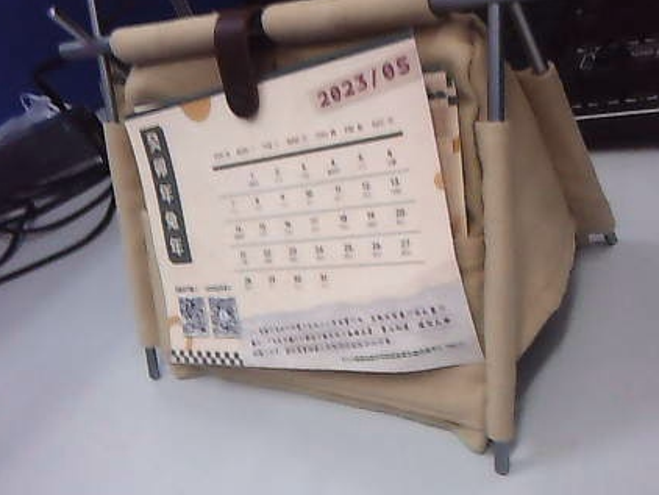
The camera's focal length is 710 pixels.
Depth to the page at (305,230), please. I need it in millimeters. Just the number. 267
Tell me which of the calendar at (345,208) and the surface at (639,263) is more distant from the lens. surface at (639,263)
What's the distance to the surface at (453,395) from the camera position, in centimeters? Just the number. 25.6
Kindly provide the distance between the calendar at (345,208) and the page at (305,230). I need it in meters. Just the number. 0.021
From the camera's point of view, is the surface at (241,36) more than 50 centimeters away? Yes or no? No
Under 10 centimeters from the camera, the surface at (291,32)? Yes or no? No
